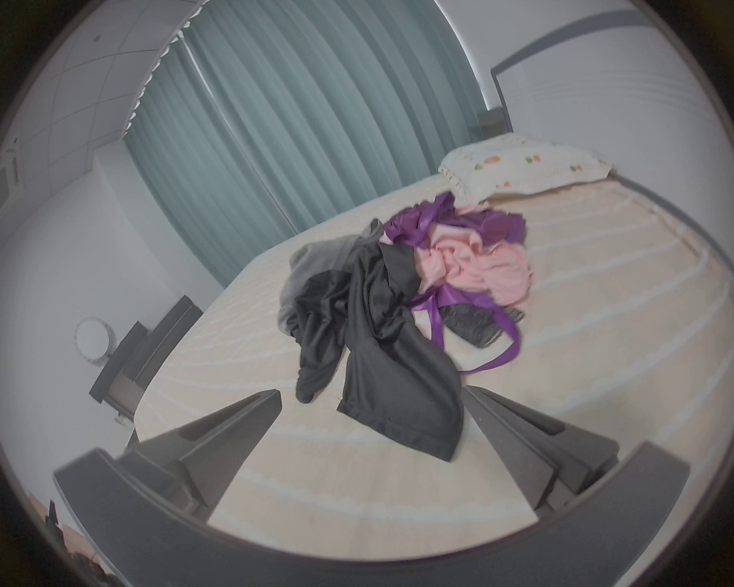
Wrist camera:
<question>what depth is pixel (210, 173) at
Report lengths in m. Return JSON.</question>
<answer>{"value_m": 1.362}</answer>
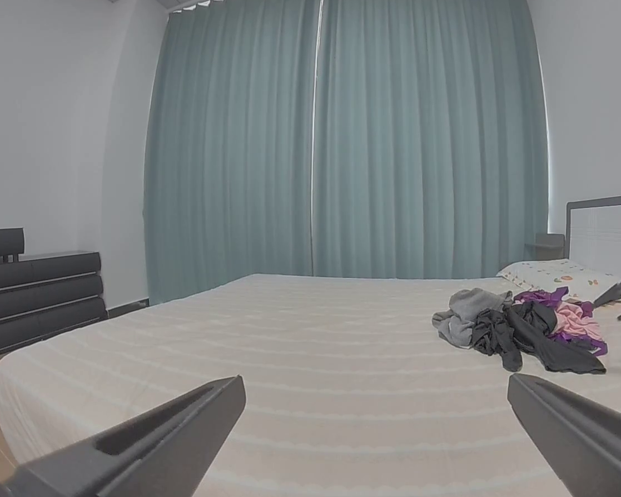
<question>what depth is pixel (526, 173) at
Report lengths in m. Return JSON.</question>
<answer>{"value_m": 1.582}</answer>
